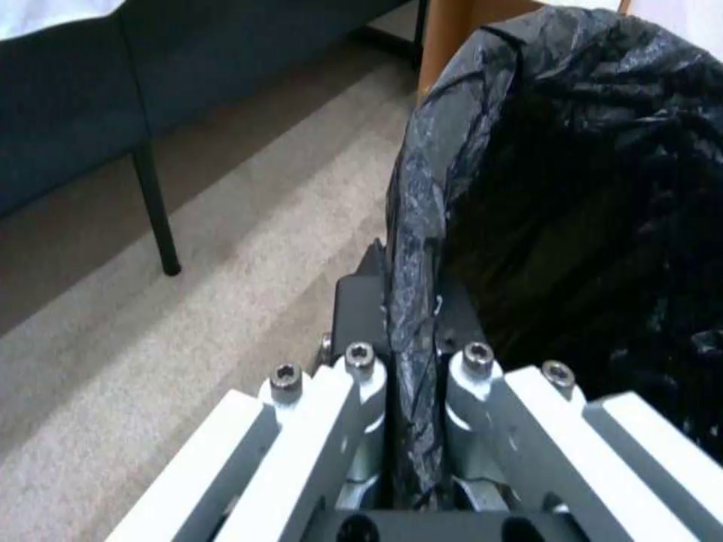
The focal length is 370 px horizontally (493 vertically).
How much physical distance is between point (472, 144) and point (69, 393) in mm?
554

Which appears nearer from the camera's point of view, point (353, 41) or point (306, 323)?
point (306, 323)

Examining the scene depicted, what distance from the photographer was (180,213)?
2.287 feet

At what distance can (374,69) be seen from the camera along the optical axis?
47.64 inches

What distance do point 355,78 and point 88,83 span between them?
2.778 ft

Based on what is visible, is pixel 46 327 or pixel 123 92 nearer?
pixel 123 92

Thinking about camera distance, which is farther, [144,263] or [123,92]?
[144,263]

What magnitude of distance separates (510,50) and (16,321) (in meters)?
0.678

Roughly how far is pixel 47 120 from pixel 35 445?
280 millimetres

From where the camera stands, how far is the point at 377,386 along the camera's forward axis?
0.300 ft

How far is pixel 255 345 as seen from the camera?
0.539m

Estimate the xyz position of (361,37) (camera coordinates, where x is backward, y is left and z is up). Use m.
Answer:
(-1.370, -0.005, 0.653)

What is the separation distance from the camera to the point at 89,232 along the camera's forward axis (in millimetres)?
640

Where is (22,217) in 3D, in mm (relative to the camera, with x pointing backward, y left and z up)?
(-647, 602, 69)

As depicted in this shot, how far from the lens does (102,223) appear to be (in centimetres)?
65.7

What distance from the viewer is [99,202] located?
2.263 feet

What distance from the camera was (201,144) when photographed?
0.848m

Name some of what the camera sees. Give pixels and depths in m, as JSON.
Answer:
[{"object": "liner", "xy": [410, 354], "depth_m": 0.097}]
